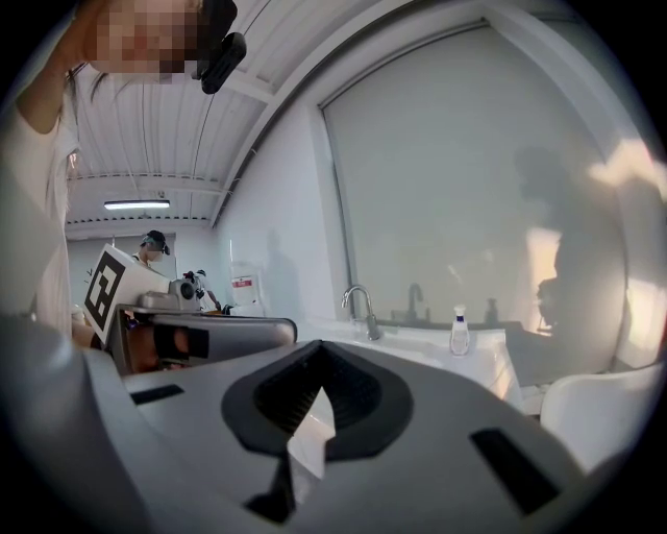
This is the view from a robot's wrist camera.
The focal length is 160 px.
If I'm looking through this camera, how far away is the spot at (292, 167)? 108.5 cm
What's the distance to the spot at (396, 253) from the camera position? 75.0 cm
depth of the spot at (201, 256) 321.9 cm
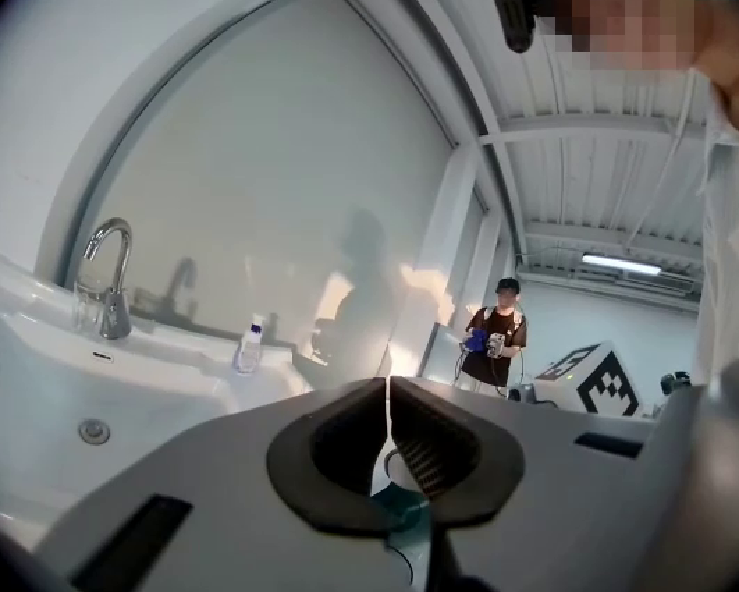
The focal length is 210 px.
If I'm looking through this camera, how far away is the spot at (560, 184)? 146.2 cm
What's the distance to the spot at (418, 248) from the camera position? 133.0 cm
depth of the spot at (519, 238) 242.7 cm
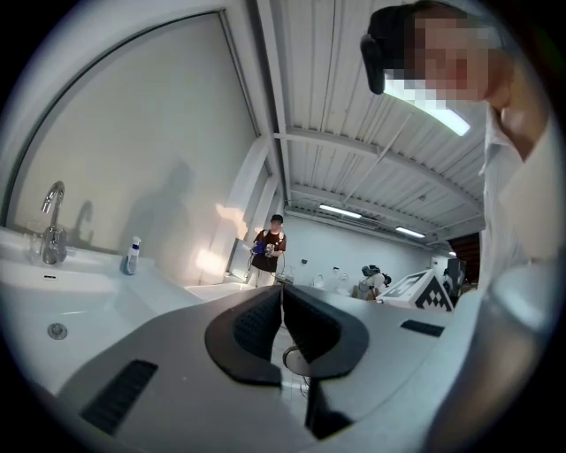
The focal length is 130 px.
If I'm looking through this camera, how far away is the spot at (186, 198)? 86.1 cm
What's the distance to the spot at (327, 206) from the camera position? 322.5 cm
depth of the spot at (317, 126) 154.9 cm
